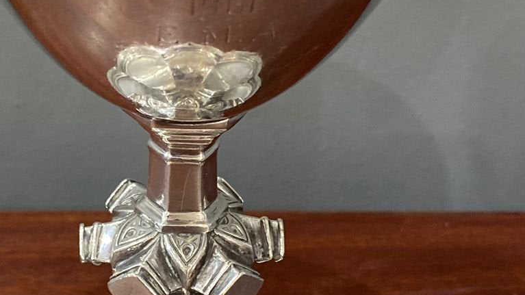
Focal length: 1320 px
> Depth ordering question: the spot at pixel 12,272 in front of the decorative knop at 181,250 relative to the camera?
No.
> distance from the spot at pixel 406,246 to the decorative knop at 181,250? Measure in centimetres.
15.3 centimetres.
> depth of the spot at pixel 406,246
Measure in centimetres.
42.9 centimetres.
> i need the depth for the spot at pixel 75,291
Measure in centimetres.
40.4 centimetres.
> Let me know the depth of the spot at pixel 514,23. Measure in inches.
17.9 inches.
